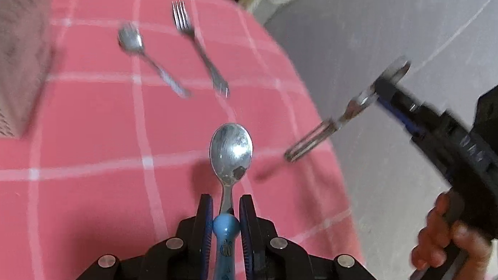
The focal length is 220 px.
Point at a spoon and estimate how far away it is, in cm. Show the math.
Location: (231, 145)
Opposite edges: (213, 168), (247, 168)
Span in pixels = 247 - 213 = 34 px
Real span ≈ 2.2 cm
Distance from the camera = focal length × real span / span in pixels = 220 × 2.2 / 34 = 14.2 cm
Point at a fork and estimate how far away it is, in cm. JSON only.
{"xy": [179, 12], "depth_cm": 30.3}
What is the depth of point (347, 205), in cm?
28.9
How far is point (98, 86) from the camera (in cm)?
19.7
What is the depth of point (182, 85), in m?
0.25
